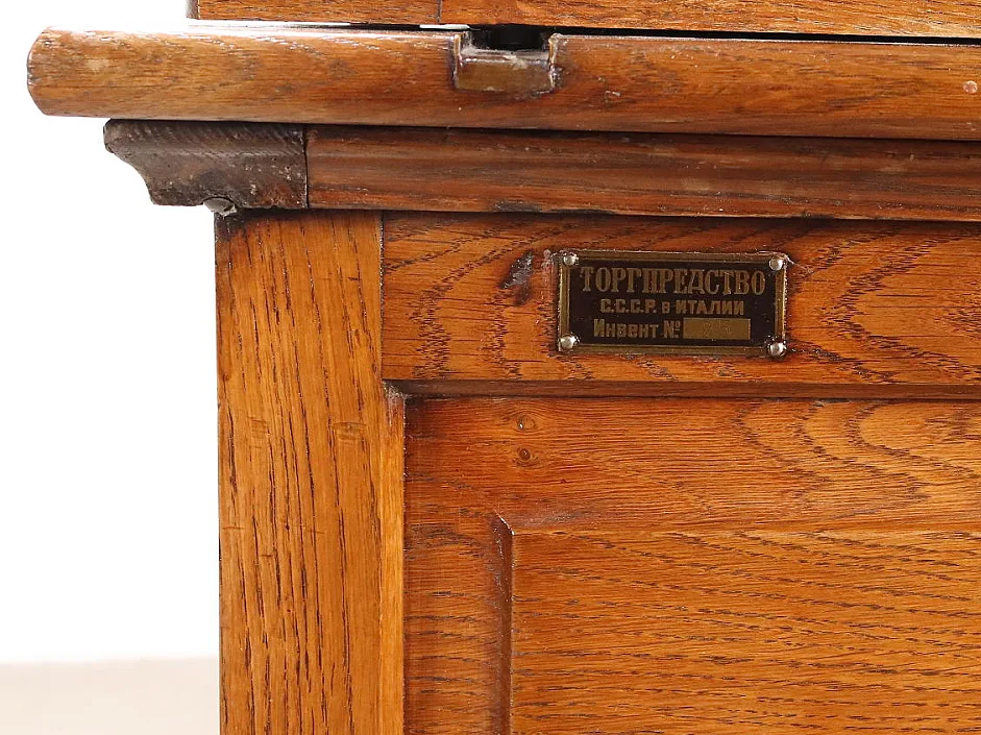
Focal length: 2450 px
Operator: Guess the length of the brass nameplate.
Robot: Roughly 55 millimetres
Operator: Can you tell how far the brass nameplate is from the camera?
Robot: Roughly 593 millimetres
